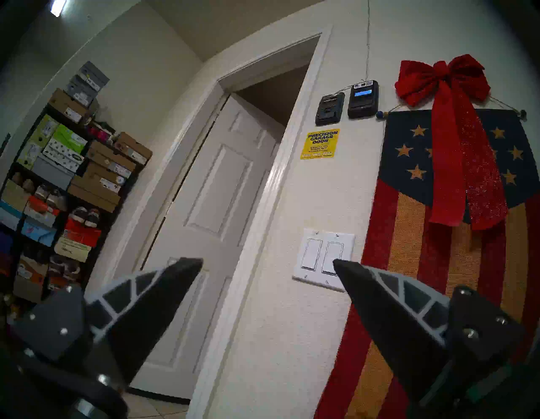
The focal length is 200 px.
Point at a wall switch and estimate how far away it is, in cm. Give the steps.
Position in the image: (321, 248)
Endpoints: (318, 284), (329, 232)
Span in the image = sqrt((329 - 318)**2 + (284 - 232)**2) = 53 px
Physical span ~ 11.1 cm
Distance from the camera = focal length * physical span / span in the image = 200 * 11.1 / 53 = 41.9 cm
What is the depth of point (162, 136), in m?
1.420
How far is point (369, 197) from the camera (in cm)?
42.9
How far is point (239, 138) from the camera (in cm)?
141.4
